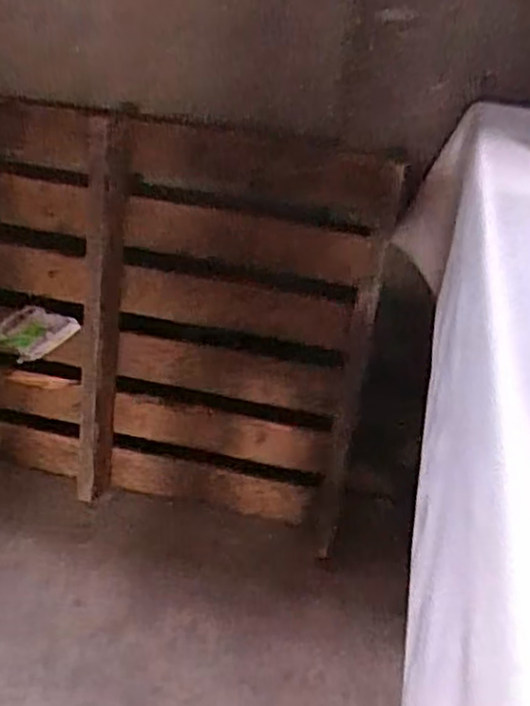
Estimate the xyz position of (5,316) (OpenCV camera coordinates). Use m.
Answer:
(-0.489, -0.067, 1.366)

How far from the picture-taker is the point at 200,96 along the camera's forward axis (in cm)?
121.5

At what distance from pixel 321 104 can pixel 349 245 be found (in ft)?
0.756

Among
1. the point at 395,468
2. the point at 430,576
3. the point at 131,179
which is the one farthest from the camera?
the point at 395,468

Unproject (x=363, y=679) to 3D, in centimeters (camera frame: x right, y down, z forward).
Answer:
(16.6, 55.0, 118.7)

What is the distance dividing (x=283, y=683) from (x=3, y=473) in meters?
0.689

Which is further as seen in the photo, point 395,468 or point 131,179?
point 395,468

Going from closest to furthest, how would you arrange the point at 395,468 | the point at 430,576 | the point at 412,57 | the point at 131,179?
the point at 430,576 → the point at 412,57 → the point at 131,179 → the point at 395,468

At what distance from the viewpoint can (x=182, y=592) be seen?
1.292 meters

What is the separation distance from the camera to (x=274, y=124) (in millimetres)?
1270

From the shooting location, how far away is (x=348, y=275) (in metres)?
1.219

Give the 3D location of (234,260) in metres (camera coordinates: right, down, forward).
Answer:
(-0.054, -0.158, 1.274)

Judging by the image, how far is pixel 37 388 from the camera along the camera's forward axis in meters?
1.421

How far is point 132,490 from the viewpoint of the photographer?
142.5 cm

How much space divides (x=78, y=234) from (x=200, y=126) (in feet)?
0.974

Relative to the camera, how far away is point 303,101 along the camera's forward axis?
3.925 feet

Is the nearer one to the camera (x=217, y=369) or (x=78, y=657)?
(x=78, y=657)

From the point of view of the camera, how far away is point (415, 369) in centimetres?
128.7

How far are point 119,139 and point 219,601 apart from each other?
81.9cm

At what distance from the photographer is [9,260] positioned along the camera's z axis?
134.5cm

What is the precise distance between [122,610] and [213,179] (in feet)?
2.529

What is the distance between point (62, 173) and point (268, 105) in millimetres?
378

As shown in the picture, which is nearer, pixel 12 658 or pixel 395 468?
pixel 12 658
